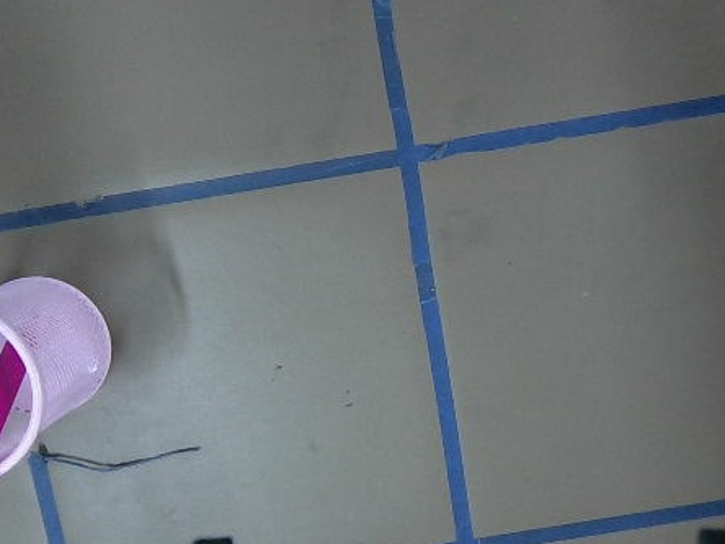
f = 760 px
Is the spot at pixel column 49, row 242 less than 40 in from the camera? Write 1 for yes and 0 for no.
1
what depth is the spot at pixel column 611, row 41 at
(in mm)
420 mm
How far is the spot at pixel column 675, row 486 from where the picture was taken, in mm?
452 mm
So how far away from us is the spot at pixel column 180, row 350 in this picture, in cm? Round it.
45 cm
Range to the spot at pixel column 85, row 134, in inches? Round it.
17 in
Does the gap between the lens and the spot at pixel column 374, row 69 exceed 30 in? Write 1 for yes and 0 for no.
0
